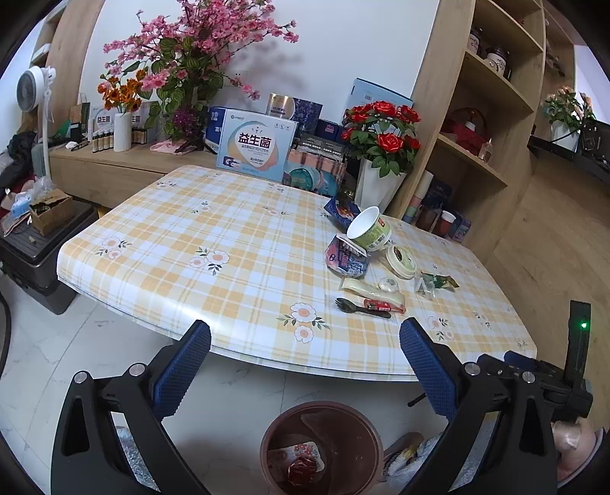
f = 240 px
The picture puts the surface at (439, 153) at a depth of 939 mm.
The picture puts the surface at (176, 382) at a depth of 70 mm.
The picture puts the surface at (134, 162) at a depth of 737 mm.
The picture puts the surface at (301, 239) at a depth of 505 mm.
